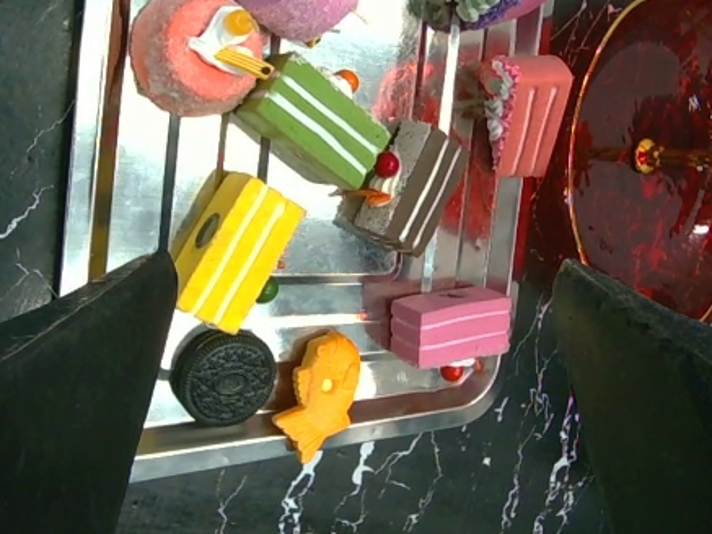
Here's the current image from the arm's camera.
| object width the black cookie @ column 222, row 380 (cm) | 4.3 |
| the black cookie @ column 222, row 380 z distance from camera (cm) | 29.1 |
